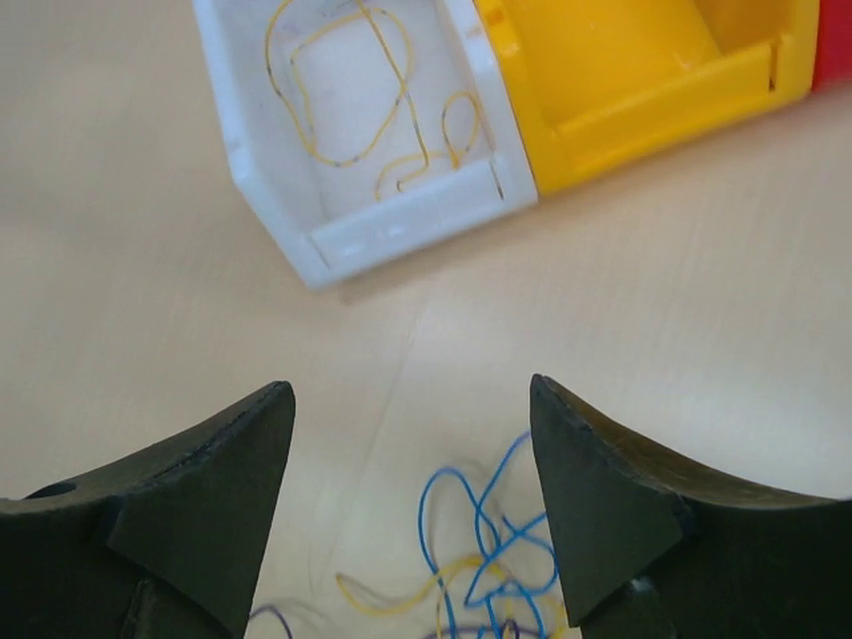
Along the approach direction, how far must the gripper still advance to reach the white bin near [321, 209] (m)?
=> 0.154
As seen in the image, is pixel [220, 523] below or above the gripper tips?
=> below
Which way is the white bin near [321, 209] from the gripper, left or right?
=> left
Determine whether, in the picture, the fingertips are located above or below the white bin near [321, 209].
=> below
